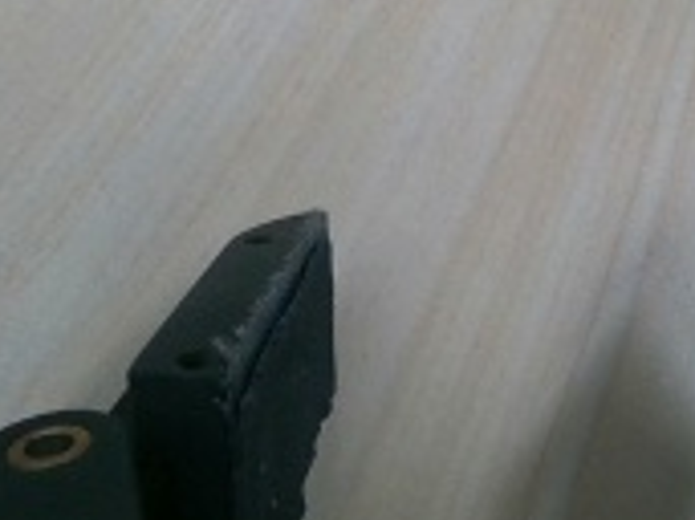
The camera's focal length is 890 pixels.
<question>Can you tell if the surface at (579, 501) is more than 18 centimetres away from the camera? Return a boolean.</question>
<answer>False</answer>
<question>So how far away from us is the surface at (501, 489) in this picture? Give it in cm.</question>
<answer>11.3 centimetres.</answer>
<question>How far from the camera would you say the surface at (188, 420) is? Give it in cm.</question>
<answer>6.7 centimetres.</answer>
